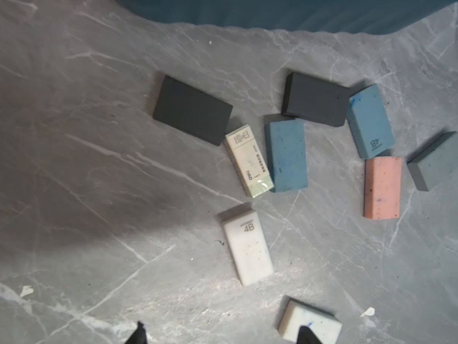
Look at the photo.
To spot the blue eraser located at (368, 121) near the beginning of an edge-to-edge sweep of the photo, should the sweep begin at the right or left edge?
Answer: Right.
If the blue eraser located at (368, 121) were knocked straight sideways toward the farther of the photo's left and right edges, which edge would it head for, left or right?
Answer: Left.
